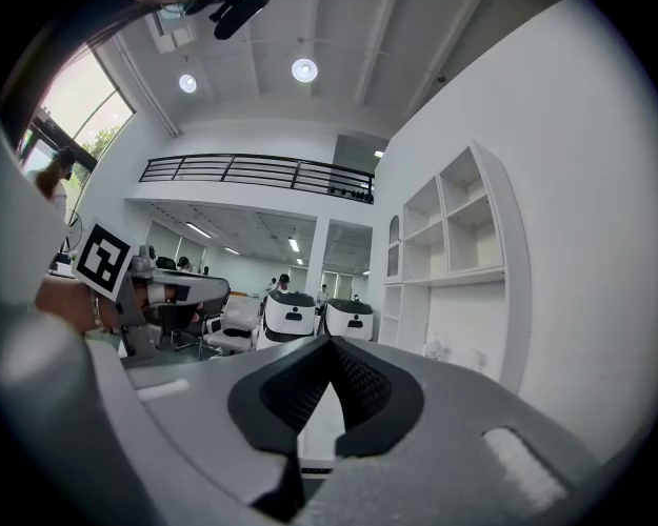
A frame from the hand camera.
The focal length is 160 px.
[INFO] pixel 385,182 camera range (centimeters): 219
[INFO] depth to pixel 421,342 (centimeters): 96
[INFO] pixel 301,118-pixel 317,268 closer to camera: pixel 317,268
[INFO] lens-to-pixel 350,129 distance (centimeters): 303
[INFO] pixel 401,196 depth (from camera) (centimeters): 164
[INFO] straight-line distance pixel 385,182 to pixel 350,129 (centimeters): 208
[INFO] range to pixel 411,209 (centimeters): 114
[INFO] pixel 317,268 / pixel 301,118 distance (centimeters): 350
